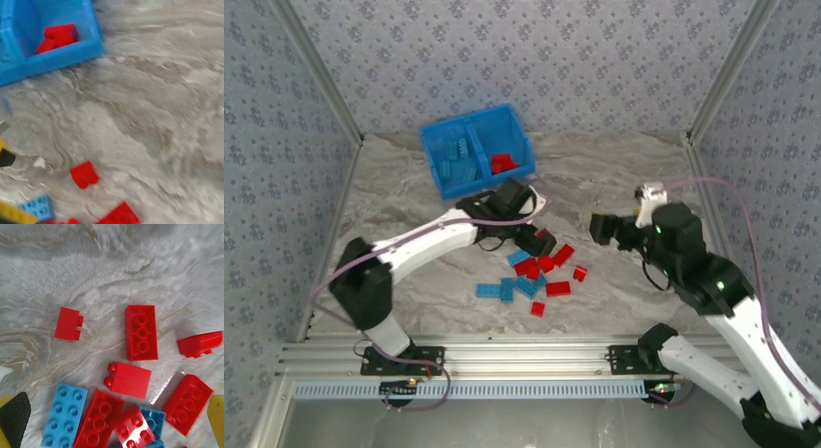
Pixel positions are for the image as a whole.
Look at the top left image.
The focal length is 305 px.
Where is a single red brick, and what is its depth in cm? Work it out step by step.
Location: (84, 174)
Endpoints: (73, 181), (95, 170)
Span in pixels = √((95 - 73)² + (181 - 170)²) = 25 px
Actual span ≈ 3.3 cm
Depth = focal length · actual span / span in pixels = 305 · 3.3 / 25 = 40.3 cm
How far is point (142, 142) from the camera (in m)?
0.451
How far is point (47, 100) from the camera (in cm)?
55.3
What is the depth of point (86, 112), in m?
0.512
